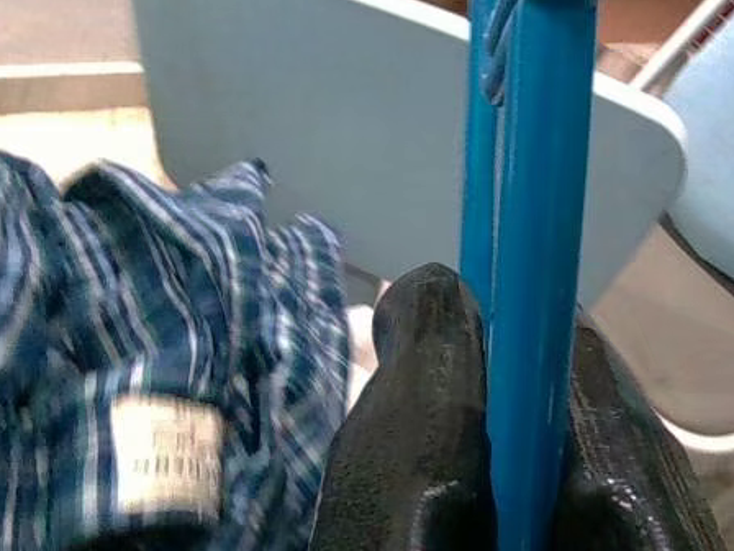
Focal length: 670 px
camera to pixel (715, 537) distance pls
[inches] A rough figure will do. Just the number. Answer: 2
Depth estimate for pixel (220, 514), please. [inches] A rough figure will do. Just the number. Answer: 8
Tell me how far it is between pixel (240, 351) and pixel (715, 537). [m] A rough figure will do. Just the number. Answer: 0.19
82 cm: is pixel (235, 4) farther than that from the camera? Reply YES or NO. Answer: NO.
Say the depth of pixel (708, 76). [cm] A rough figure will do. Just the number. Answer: 62
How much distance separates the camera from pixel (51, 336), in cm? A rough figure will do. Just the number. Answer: 22
